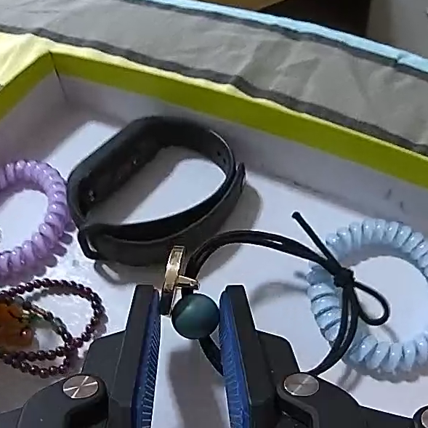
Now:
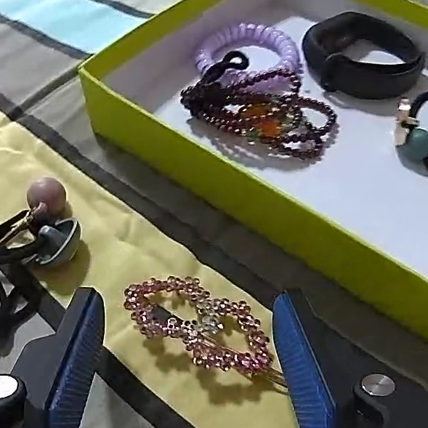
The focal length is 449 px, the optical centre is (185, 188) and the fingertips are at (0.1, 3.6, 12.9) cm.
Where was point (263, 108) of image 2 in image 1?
[7, 312]
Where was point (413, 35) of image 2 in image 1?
[230, 137]
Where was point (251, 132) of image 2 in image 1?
out of view
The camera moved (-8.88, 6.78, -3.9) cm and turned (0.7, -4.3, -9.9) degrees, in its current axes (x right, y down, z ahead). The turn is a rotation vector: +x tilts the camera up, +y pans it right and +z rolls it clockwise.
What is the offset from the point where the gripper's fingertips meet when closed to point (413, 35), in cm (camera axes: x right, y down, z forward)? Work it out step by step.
Same point in image 1: (230, 137)
Lens distortion: too large to triangulate
Depth by eye ~ 20.7 cm
Right of the camera ~ 12.2 cm
Down from the camera ~ -8.2 cm
Offset = (right, down, depth) - fingertips = (12.2, -8.2, 20.7) - (0.1, 3.6, 12.9) = (12.1, -11.8, 7.8) cm
If I closed now, would that point be between the fingertips? no
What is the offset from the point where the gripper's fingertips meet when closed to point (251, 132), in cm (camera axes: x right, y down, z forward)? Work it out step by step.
Same point in image 1: out of view, so can't triangulate
Depth by eye ~ 17.7 cm
Right of the camera = (x - centre x) * depth / focal length = (251 - 185) * 17.7 / 449 = 2.6 cm
Down from the camera = (y - centre y) * depth / focal length = (132 - 188) * 17.7 / 449 = -2.2 cm
Offset = (right, down, depth) - fingertips = (2.6, -2.2, 17.7) - (0.1, 3.6, 12.9) = (2.5, -5.8, 4.8) cm
If I closed now, would that point be between the fingertips? no
